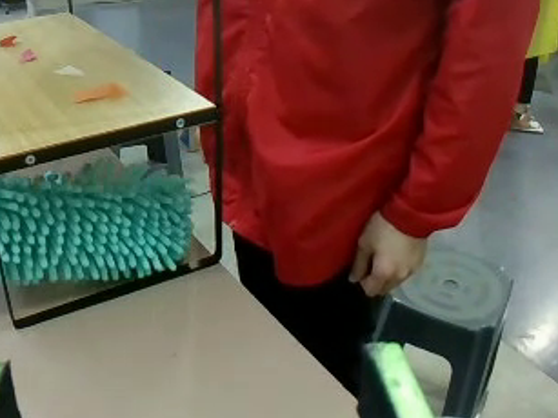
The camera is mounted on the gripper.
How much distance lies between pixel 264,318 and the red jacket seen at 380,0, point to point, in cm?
29.9
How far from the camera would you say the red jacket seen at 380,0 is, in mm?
564
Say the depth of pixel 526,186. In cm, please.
240.6
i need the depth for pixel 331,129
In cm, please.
64.1
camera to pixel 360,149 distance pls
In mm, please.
632
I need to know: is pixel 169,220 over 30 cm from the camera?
Yes.
